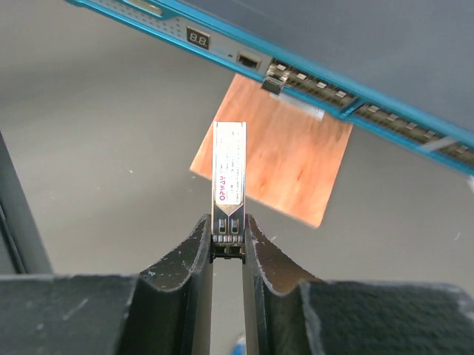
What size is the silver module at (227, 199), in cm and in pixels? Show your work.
Actual size: about 5.1 cm
Endpoints: (227, 245), (229, 122)
Apparent size = sqrt((229 - 227)^2 + (245 - 122)^2) = 123 px
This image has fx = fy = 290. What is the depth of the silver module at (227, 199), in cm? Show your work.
Depth = focal length * actual size / apparent size = 290 * 5.1 / 123 = 12.0 cm
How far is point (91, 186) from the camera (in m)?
0.419
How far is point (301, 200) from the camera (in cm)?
46.2
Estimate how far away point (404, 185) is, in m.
0.508
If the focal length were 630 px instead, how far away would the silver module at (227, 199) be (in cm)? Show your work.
Depth = focal length * actual size / apparent size = 630 * 5.1 / 123 = 26.1 cm
